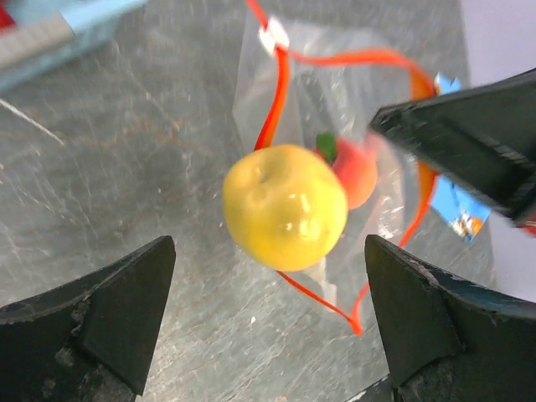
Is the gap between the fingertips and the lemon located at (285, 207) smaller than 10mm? No.
